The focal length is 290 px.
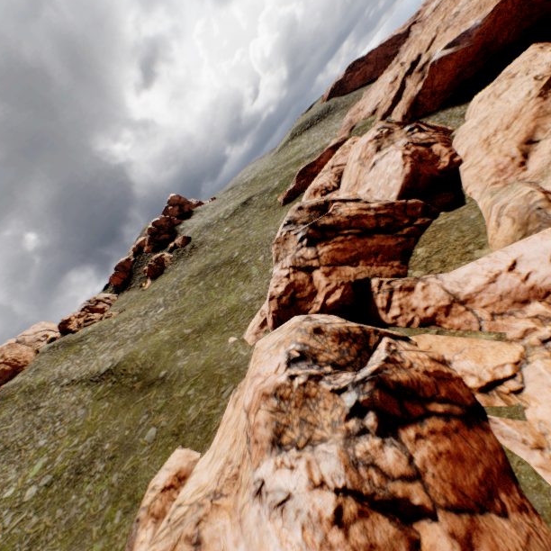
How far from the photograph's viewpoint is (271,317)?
22.2 metres

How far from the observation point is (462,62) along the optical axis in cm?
3794

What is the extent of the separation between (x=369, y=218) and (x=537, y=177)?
37.6ft

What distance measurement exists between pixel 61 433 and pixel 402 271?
126 ft

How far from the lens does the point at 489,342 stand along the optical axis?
48.7 feet

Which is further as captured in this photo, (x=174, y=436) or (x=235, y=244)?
(x=235, y=244)

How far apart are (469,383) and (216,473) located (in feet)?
45.1

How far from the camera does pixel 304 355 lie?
14269 mm

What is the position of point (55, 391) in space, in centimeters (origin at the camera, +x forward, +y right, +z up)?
(3830, -2920, -1537)

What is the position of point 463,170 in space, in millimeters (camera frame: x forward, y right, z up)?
(25086, 16371, 9133)

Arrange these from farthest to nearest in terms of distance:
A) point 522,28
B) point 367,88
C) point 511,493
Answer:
point 367,88, point 522,28, point 511,493

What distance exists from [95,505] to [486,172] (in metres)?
40.1

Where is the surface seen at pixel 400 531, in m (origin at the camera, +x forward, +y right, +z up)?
(8.62, 3.76, -7.74)

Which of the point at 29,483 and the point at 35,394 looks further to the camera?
the point at 35,394

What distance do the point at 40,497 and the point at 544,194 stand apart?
44.3m

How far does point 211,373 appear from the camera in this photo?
26.2 m

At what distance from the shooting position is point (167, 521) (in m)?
15.8

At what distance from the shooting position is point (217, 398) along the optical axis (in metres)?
23.5

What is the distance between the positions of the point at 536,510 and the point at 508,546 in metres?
2.75

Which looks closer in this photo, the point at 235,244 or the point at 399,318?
the point at 399,318

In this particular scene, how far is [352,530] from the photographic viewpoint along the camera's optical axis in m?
8.55

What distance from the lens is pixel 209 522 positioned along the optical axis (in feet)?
44.8

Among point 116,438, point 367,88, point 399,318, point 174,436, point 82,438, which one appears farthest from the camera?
point 367,88
